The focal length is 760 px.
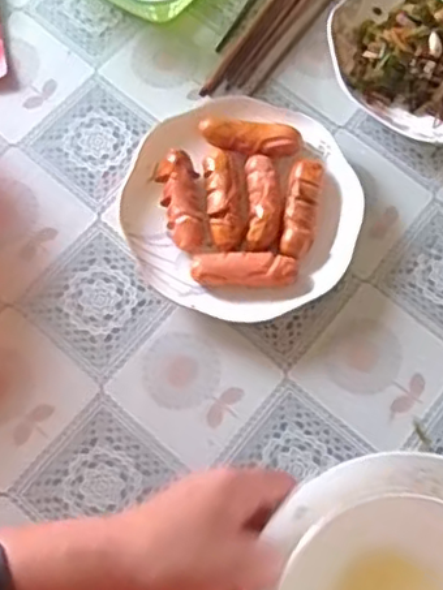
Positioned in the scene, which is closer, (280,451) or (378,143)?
(280,451)

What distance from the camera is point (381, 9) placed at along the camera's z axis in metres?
0.734

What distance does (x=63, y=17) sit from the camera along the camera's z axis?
740 mm

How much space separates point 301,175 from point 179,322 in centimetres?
16.4

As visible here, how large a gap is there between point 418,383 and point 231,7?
0.409 meters

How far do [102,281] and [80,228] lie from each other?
5.4cm

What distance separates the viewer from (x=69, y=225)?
673 millimetres

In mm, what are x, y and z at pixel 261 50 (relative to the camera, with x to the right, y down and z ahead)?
(39, -239, 730)

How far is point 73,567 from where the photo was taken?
0.396m

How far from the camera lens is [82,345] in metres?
0.641

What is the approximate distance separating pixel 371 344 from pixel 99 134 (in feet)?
1.024

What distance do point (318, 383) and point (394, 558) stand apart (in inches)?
8.66

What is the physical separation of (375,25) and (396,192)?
0.166 metres

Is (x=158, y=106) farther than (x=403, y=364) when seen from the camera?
Yes

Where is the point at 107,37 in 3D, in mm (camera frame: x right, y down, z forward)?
(-112, -253, 737)

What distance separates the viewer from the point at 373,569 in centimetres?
43.0

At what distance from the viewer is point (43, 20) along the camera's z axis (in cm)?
74.0

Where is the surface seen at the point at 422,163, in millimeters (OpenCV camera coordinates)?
(187, -123, 698)

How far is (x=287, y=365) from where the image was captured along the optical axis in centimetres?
63.9

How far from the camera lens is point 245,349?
64.3cm

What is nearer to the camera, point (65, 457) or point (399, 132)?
point (65, 457)
